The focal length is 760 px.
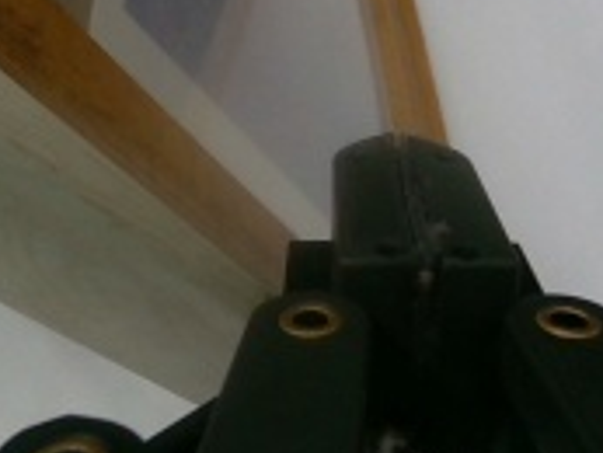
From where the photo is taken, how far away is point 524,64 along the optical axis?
0.925 ft

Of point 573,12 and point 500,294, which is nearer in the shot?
point 500,294

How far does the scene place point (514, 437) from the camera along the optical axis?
7.8cm

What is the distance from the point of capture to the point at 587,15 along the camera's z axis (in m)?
0.294

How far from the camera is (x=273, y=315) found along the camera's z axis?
76mm

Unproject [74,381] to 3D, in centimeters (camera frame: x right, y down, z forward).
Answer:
(-6.5, 4.5, 22.4)

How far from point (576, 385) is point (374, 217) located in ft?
0.107

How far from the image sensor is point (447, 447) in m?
0.084

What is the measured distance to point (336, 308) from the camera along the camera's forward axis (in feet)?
0.251

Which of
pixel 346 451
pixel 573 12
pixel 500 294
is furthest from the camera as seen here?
pixel 573 12

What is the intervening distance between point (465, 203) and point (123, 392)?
15.5 cm

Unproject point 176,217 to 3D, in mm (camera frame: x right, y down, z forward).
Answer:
(-14, -1, 85)

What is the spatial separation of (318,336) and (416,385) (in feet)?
0.054

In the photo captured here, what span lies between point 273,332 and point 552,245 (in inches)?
7.25

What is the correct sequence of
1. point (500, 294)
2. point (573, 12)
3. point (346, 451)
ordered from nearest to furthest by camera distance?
1. point (346, 451)
2. point (500, 294)
3. point (573, 12)

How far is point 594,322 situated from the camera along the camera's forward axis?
7.4 cm

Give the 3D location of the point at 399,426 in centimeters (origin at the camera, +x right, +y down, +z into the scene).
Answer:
(1.1, 2.2, 8.5)

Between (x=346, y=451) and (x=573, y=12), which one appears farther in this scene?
(x=573, y=12)

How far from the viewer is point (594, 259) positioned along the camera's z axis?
0.767 feet

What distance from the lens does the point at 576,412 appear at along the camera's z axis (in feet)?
0.202
